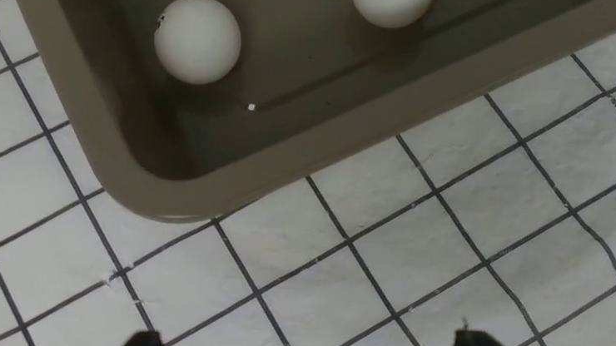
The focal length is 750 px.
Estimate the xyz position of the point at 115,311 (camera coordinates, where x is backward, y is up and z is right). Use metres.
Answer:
(-0.331, -0.062, -0.086)

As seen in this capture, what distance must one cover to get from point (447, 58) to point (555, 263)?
0.112m

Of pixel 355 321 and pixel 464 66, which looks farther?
pixel 355 321

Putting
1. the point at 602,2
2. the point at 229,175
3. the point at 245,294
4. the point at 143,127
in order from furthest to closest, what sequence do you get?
the point at 245,294 → the point at 143,127 → the point at 602,2 → the point at 229,175

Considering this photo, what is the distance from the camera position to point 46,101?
0.365 metres

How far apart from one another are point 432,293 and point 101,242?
0.152 m

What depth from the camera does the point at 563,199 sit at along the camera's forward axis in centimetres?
35.3

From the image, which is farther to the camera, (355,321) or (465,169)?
(465,169)

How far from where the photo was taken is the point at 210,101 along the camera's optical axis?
1.201ft

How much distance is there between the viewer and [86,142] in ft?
0.869

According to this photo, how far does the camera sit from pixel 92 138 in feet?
0.869

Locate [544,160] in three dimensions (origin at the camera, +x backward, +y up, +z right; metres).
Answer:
(-0.359, 0.006, 0.112)

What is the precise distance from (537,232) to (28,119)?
0.246 m

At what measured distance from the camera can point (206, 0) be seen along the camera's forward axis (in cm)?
35.0

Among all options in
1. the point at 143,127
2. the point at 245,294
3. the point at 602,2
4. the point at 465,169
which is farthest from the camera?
the point at 465,169

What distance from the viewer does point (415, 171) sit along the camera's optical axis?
1.167 ft

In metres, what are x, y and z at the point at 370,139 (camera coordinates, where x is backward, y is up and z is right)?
(-0.265, 0.012, 0.022)

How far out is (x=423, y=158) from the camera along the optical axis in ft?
1.174

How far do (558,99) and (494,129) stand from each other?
0.036 metres

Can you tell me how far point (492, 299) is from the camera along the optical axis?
33.6 centimetres

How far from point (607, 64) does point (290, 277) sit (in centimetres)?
18.8

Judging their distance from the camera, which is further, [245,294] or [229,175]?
[245,294]

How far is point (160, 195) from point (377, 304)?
123 mm
